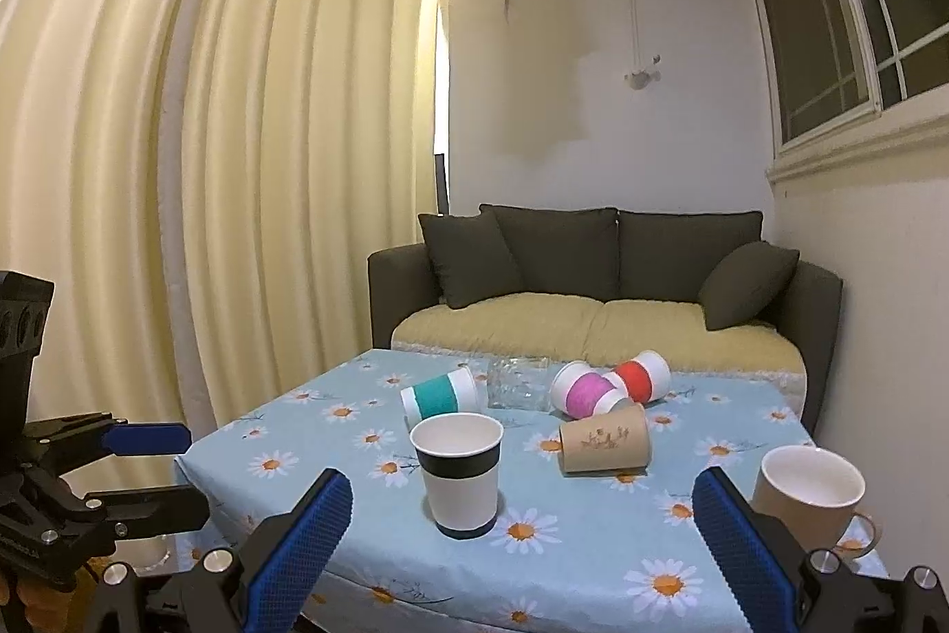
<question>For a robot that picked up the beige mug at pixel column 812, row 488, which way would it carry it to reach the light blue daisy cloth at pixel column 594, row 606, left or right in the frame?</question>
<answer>Left</answer>
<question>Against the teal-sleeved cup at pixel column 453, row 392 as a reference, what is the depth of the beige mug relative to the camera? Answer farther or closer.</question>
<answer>Closer</answer>
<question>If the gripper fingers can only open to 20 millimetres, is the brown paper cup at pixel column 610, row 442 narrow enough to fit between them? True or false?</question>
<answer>False</answer>
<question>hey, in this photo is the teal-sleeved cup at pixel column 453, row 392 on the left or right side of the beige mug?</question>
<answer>Left</answer>
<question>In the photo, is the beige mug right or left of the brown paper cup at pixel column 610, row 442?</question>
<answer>Right</answer>
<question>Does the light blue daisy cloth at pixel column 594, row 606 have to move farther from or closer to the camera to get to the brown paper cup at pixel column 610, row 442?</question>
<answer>Farther</answer>
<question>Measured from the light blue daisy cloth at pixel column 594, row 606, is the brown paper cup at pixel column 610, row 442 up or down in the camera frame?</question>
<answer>Up</answer>
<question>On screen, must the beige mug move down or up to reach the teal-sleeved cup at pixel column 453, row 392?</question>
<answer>Up</answer>
